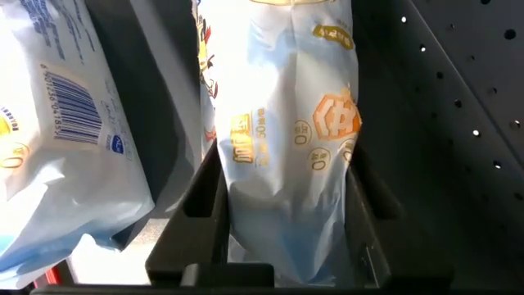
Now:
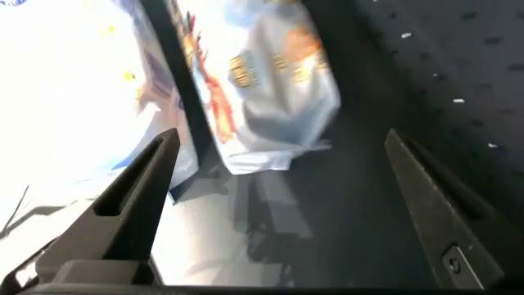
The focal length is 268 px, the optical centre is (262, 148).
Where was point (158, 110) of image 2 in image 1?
[59, 176]
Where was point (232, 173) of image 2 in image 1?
hidden
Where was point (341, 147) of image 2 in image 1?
hidden
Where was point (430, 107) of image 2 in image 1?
[440, 135]
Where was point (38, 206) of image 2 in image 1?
out of view
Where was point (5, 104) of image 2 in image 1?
out of view
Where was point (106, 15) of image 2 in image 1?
out of view
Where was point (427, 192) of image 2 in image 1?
on the gripper
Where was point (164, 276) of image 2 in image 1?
out of view
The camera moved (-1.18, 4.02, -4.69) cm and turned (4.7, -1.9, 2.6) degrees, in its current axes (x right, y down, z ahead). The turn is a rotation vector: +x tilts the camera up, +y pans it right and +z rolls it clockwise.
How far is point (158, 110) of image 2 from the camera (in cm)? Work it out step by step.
In image 1: (59, 176)
Lens distortion: small
With the camera's turn undone = (59, 176) rotated by (-4.7, 1.9, -2.6) degrees = (72, 206)
Disparity in y = 206 - 110 = 96 px
Pixels from centre = 206 - 148 = 58 px
Depth = (focal length * move down - pixels from centre * move ahead) / disparity = (268 * 4.02 - 58 * (-4.69)) / 96 = (1077.36 - (-272.02)) / 96 = 1349.38 / 96 = 14.1 cm
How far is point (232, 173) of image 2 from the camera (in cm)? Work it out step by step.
In image 1: hidden, so can't triangulate
Depth by eye: about 23.3 cm
